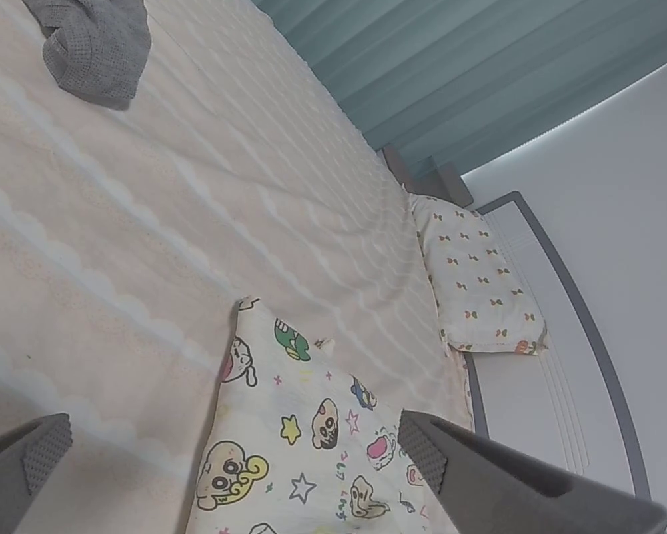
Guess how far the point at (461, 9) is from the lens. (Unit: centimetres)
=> 121.8
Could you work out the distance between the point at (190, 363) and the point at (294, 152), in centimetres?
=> 44.6
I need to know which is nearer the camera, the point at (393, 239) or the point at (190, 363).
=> point at (190, 363)
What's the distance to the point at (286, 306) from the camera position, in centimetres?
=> 36.3
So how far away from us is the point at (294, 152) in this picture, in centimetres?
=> 58.0
